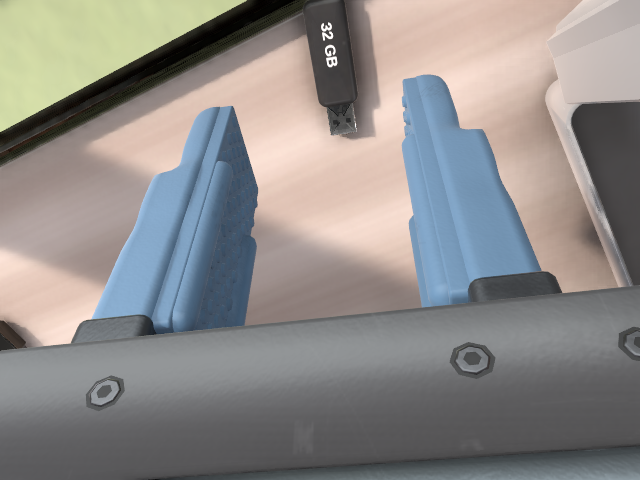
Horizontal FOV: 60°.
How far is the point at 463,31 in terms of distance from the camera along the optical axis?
237mm

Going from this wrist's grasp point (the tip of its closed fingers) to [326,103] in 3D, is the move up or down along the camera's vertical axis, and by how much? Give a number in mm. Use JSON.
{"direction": "up", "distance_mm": 33}

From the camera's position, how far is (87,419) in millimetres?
64

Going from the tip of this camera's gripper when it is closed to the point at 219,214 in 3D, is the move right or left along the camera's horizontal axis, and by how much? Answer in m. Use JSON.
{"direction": "left", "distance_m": 0.022}

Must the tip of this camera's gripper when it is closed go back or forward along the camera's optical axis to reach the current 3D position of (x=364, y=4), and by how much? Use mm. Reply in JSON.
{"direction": "forward", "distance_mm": 84}

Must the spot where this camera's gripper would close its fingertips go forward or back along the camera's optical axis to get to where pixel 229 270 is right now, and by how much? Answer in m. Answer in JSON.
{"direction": "back", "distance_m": 0.027}

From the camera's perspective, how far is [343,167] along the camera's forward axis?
26.8 cm

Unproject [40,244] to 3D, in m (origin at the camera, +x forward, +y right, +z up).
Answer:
(0.296, -0.149, -0.002)

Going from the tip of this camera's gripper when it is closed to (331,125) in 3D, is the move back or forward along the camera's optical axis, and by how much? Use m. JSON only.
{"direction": "forward", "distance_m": 0.101}

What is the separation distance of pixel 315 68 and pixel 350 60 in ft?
0.050

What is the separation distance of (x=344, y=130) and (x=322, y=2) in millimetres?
55

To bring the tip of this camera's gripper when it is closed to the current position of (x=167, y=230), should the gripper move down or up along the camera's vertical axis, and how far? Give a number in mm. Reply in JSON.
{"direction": "down", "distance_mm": 26}

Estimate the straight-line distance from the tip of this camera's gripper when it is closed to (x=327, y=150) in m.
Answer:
0.114

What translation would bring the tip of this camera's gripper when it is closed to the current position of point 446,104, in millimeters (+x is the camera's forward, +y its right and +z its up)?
(-26, 27, 3)

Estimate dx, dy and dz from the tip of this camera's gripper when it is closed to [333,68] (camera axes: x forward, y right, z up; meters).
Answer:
(0.088, 0.004, 0.046)

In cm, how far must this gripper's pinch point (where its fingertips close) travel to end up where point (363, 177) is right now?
12.0

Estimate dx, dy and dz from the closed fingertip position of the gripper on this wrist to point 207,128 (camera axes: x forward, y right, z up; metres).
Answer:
(-0.016, -0.029, -0.001)

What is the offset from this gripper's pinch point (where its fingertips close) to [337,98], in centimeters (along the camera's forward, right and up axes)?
(9.3, 0.6, 3.5)

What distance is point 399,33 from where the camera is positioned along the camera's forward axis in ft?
0.785
